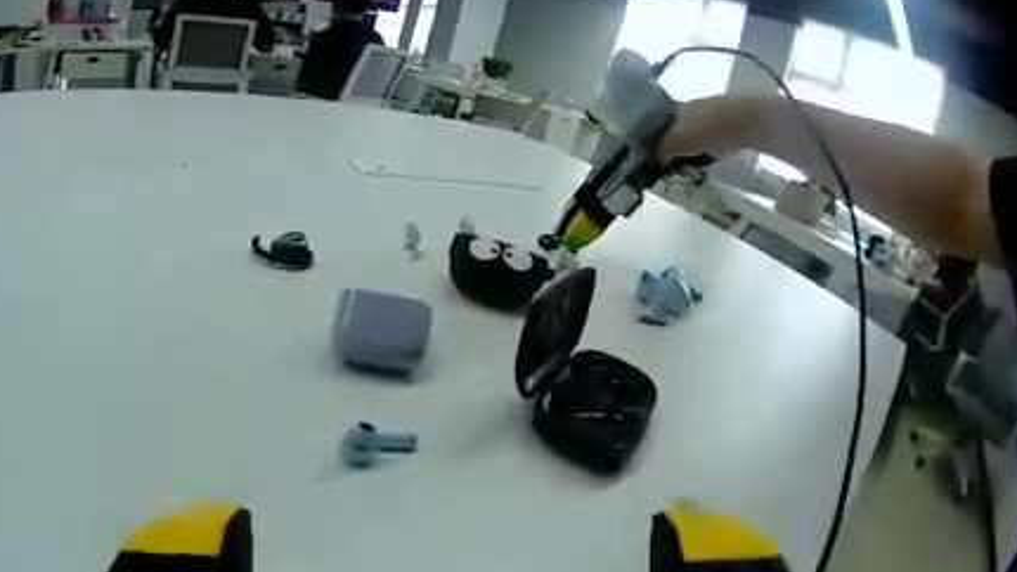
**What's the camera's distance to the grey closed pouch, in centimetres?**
24.2 cm

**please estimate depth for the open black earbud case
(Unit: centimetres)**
23.8 cm

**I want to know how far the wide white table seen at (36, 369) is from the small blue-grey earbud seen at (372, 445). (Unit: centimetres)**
16.2 cm

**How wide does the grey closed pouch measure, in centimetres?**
4.7 cm

